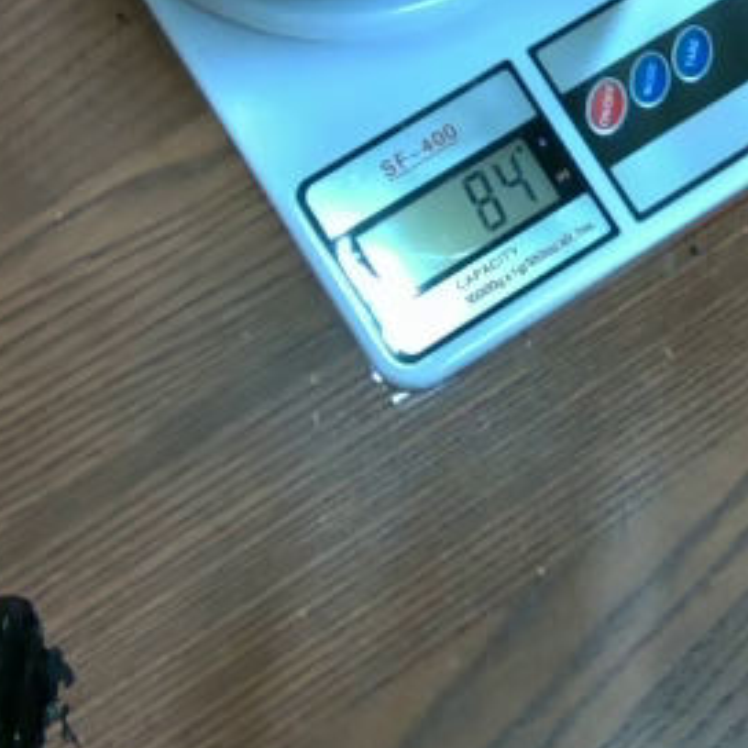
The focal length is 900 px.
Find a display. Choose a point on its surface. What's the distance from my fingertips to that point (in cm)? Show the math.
Where the fingertips would meet: pixel (481, 652), depth ≈ 9.5 cm
Display: pixel (496, 193), depth ≈ 23.5 cm
Forward = object depth - fingertip depth = 23.5 - 9.5 = 14.0 cm
Right of the fingertips ≈ 0.2 cm
Down from the fingertips ≈ -7.1 cm
Straight-line distance = √(forward² + right² + down²) = √(14.0² + 0.2² + (-7.1)²) = 15.7 cm
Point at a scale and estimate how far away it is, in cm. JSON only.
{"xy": [496, 122], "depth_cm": 23.6}
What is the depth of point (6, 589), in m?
0.231
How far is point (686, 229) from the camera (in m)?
0.253
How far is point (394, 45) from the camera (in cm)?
23.7
